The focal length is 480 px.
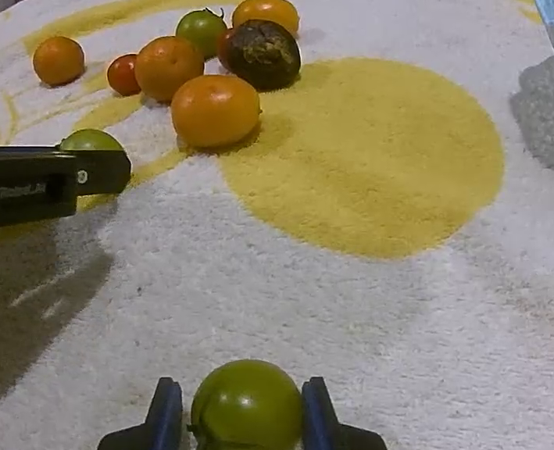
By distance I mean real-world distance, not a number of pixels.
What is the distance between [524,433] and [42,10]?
22.62 inches

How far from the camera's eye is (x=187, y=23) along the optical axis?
0.296 metres

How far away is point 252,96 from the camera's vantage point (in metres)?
0.217

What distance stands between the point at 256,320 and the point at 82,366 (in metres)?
0.061

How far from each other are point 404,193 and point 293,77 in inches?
4.36

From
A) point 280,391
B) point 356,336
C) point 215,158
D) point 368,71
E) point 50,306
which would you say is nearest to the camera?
point 280,391

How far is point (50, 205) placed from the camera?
0.129 metres

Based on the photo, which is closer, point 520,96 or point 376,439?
point 376,439

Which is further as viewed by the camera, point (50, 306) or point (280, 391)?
point (50, 306)

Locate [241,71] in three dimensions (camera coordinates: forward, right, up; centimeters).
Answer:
(25.7, -1.9, 8.5)

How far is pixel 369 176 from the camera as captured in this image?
196 millimetres

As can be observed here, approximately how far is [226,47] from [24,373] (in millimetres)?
201

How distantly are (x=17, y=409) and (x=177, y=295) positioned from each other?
0.070 m

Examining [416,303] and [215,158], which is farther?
[215,158]

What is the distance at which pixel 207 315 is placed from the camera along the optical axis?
0.515ft

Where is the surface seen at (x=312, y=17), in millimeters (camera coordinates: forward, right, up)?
(336, 29, 155)

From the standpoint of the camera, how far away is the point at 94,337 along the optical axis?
154 mm

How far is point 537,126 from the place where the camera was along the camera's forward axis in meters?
0.206

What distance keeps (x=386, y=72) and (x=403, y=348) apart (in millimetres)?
177

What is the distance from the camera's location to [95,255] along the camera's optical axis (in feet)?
0.604

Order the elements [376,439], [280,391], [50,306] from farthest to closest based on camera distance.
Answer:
[50,306] > [280,391] > [376,439]

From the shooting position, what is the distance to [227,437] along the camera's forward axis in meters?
0.107

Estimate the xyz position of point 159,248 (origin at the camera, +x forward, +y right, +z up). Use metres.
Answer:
(0.182, -0.045, -0.009)
